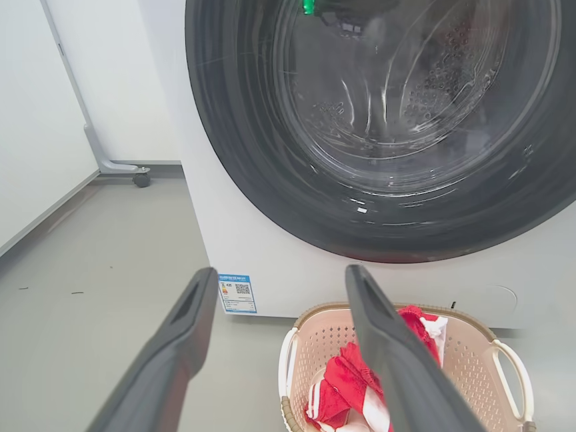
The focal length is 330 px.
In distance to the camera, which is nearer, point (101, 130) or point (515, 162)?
point (515, 162)

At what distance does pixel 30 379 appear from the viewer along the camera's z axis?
0.566 metres

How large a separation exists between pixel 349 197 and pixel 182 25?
29.1 centimetres

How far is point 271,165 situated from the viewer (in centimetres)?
43.2

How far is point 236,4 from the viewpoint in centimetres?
33.8

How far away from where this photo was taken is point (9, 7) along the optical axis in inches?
31.03

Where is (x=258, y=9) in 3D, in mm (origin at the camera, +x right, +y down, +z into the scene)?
(-31, -220, 348)

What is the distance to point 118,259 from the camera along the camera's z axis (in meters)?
0.834

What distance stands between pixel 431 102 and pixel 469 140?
0.067 m

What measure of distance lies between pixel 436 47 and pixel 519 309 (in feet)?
1.428

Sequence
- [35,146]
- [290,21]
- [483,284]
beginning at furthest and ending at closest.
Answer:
[35,146], [483,284], [290,21]

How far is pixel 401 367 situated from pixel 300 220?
1.277 feet

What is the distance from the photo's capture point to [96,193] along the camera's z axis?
114.2cm

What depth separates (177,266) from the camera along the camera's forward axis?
0.801 meters

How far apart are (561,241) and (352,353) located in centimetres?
32.8

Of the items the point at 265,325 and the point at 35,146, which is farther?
the point at 35,146

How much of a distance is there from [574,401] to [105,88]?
1.377 meters

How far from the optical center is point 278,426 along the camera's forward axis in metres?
0.485

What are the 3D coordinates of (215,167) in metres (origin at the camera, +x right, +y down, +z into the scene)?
(-0.103, -0.068, 0.465)

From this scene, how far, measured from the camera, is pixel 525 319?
0.551 meters

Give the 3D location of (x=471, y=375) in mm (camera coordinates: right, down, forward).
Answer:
(254, 223, 457)

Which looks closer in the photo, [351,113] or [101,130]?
[351,113]

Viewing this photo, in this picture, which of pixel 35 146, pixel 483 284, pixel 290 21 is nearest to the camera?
pixel 290 21
